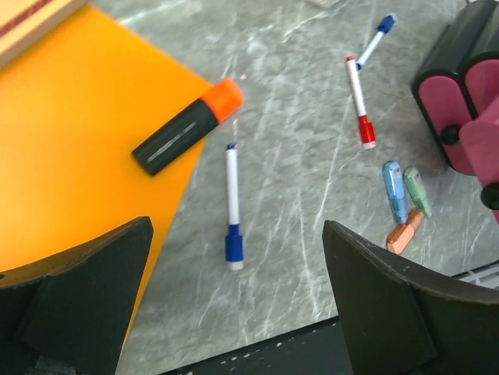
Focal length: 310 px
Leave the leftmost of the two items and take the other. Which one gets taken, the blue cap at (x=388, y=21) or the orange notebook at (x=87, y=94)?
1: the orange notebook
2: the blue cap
2
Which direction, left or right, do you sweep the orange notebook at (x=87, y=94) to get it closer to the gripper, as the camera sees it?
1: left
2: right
2
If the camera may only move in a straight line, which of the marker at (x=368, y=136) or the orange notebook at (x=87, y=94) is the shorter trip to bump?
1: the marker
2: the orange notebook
2
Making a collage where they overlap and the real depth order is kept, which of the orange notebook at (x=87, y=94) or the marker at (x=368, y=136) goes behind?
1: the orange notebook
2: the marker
2
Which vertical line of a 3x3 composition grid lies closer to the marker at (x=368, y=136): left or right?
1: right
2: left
1
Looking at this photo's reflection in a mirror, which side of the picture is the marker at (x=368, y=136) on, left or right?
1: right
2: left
2
